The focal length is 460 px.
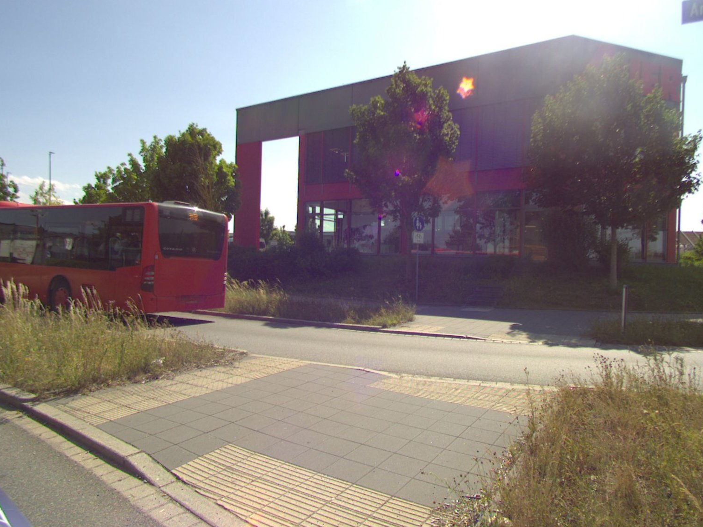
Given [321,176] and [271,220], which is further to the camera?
[271,220]

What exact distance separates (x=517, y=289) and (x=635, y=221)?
4434 mm

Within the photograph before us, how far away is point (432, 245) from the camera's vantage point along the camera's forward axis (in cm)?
2625

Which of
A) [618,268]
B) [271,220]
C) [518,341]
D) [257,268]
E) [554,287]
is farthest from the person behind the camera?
[271,220]

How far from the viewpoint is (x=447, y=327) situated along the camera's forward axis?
37.8ft

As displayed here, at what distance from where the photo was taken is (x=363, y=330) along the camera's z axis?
11131 millimetres

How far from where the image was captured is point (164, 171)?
24961 millimetres

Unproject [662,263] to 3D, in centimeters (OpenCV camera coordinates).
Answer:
(1640, 0, 2431)

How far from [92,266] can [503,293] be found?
12.9m

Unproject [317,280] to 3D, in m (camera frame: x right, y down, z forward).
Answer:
(-1.63, 0.79, 22.26)

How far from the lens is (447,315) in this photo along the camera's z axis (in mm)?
13906

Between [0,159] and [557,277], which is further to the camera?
[0,159]

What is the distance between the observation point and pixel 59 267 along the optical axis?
11.9 m

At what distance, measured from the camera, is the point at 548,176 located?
16241 millimetres

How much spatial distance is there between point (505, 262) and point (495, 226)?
393 centimetres

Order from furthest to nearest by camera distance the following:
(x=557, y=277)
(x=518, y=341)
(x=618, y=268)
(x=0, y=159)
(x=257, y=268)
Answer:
1. (x=0, y=159)
2. (x=257, y=268)
3. (x=557, y=277)
4. (x=618, y=268)
5. (x=518, y=341)

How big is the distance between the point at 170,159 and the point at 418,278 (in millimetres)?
14793

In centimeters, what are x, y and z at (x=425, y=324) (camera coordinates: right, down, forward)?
(191, 152, 1194)

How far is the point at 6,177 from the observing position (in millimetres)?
24134

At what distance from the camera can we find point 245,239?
12.0m

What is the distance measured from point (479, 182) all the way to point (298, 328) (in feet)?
54.4

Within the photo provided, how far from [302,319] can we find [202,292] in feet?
9.13

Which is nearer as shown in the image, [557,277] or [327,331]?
[327,331]
